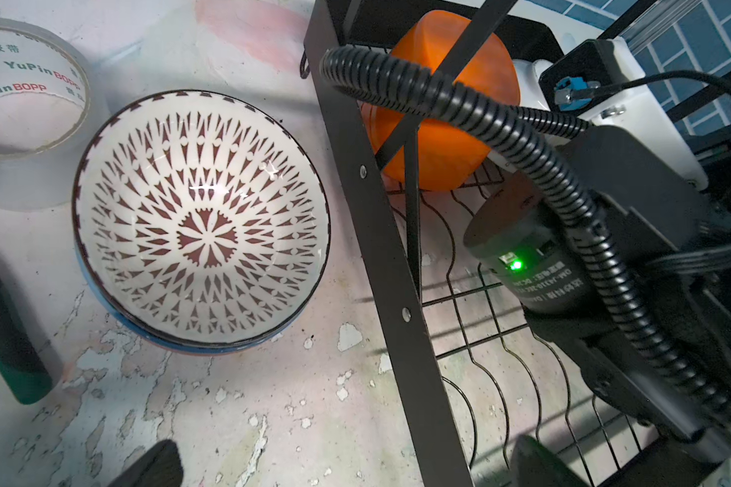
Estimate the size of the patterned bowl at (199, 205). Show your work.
Physical size ≈ 11.7 cm
Edges: (186, 90), (217, 353)
Apparent size = √((217 − 186)² + (353 − 90)²) = 265 px
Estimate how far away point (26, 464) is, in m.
0.172
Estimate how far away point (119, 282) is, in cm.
14.3
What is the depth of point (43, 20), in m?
0.249
